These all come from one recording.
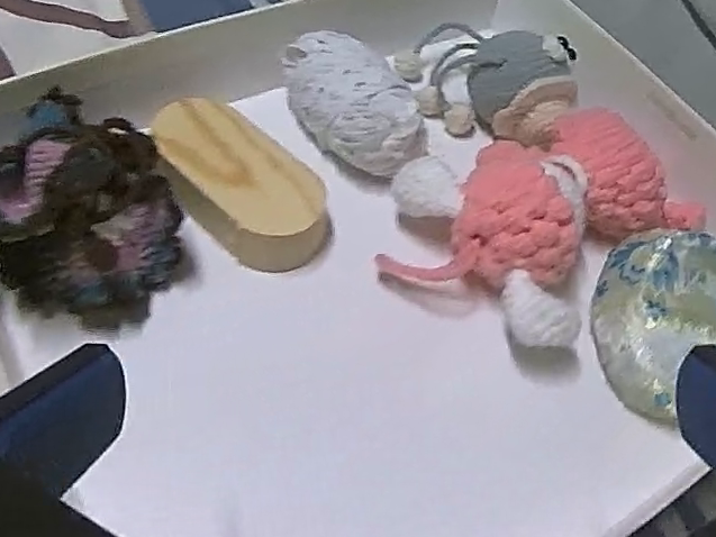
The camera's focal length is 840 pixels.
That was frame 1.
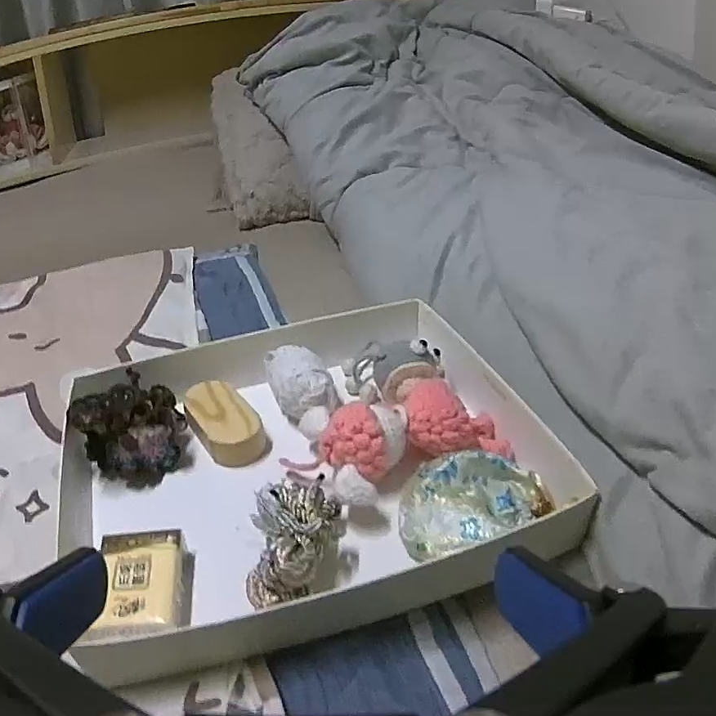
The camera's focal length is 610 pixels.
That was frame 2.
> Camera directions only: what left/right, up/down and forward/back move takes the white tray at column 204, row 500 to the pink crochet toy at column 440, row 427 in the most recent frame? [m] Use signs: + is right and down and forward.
0.164, -0.053, -0.016
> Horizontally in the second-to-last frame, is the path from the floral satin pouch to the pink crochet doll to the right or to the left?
left
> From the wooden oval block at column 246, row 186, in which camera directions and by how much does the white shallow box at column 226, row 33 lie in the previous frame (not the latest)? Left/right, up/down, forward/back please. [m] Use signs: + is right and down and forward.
-0.017, -0.069, 0.040
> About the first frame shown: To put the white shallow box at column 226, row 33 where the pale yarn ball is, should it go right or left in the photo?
right
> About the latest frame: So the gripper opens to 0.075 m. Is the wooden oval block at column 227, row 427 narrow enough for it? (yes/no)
Yes.
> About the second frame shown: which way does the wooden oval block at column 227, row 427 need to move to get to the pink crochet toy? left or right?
right
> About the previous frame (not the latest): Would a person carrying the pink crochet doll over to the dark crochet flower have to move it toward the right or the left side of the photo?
left
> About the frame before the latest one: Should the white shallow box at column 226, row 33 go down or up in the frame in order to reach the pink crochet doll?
down
